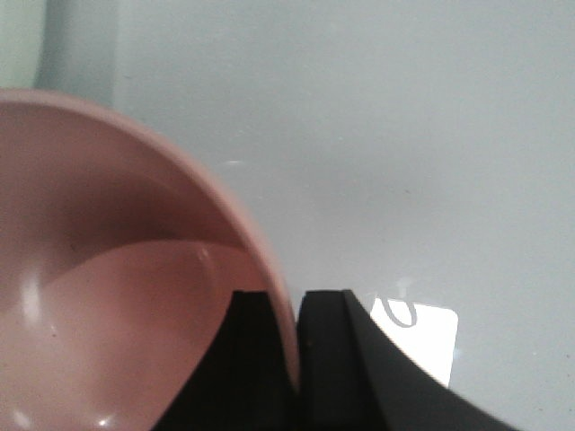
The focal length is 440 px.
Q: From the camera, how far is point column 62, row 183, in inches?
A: ~5.8 inches
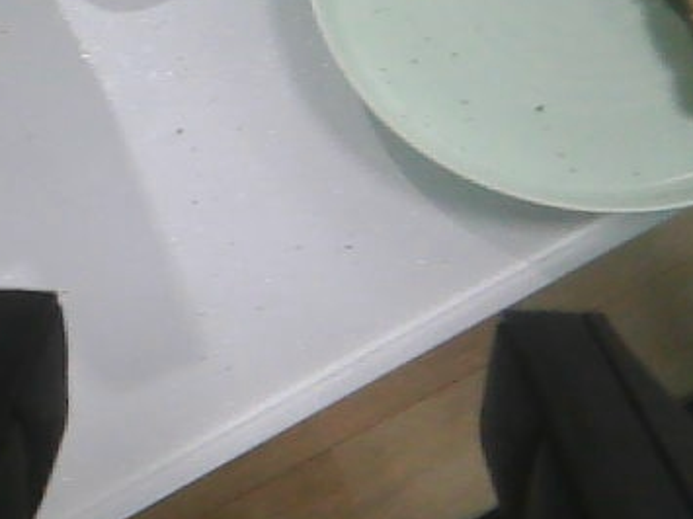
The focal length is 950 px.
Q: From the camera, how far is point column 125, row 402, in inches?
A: ~11.5 inches
